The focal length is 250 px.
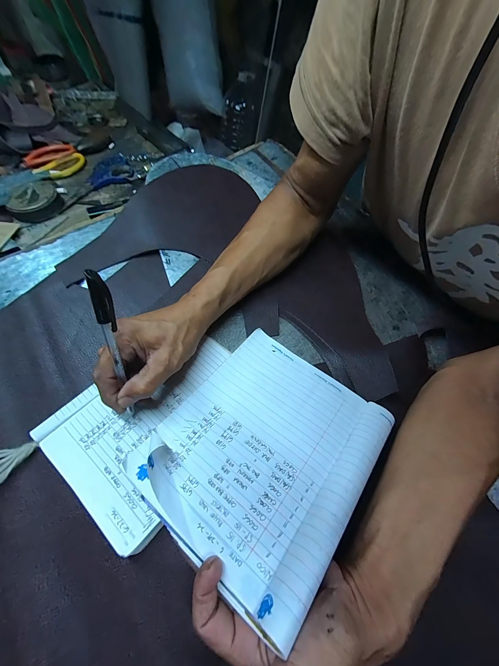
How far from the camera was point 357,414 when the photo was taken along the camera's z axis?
0.865ft

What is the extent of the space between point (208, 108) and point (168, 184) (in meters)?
1.665

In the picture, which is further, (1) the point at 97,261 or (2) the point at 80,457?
(1) the point at 97,261

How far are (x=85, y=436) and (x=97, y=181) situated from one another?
1.504 feet

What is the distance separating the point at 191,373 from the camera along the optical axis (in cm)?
28.9

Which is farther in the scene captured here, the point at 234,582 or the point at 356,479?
the point at 356,479

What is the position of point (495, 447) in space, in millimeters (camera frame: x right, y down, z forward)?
(209, 98, 205)

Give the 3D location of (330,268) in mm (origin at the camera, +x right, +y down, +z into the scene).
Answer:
(124, -96, 394)

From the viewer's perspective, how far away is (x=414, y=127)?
198mm

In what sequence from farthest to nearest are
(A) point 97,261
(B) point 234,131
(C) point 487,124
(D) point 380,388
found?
1. (B) point 234,131
2. (A) point 97,261
3. (D) point 380,388
4. (C) point 487,124

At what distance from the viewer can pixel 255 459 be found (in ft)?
0.731

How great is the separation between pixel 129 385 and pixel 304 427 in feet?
0.566

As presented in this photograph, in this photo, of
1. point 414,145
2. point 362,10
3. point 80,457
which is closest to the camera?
point 362,10

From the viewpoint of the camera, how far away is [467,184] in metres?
0.180

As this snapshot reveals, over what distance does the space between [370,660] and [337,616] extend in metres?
0.029

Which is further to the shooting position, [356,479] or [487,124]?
[356,479]

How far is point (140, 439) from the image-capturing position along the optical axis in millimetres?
252

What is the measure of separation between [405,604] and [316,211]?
1.256ft

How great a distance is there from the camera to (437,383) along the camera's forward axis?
0.262 metres

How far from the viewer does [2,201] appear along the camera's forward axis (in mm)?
422

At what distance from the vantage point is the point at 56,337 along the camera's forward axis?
0.313 m

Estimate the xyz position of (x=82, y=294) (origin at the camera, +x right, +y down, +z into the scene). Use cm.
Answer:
(-22.2, -4.9, 34.4)

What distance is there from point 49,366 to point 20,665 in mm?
246
